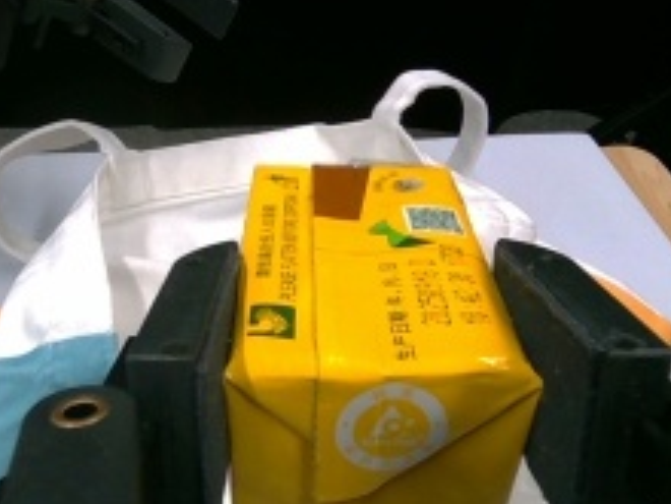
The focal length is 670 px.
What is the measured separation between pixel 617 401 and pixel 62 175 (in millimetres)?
439

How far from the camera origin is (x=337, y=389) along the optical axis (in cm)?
7.0

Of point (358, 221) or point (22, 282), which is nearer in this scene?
point (358, 221)

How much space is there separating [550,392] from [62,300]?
20.8 cm

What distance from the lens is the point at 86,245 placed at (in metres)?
0.256

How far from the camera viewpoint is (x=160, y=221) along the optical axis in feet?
1.120

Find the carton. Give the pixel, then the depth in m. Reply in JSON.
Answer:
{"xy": [373, 340], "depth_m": 0.074}

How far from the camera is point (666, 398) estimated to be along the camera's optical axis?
65mm

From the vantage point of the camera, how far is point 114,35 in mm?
291

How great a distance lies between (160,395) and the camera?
0.063 m

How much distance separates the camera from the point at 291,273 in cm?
8.5

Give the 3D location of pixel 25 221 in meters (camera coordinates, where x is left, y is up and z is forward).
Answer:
(0.196, 0.019, 0.411)

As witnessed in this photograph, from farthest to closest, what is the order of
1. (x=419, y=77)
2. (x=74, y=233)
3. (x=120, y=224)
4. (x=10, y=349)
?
(x=419, y=77) → (x=120, y=224) → (x=74, y=233) → (x=10, y=349)

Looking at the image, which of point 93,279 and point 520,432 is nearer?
point 520,432

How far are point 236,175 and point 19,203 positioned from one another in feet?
0.512

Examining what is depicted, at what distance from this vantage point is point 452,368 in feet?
0.235

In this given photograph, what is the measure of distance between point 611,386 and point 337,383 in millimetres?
27

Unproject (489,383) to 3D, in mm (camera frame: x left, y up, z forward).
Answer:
(-17, -14, 73)
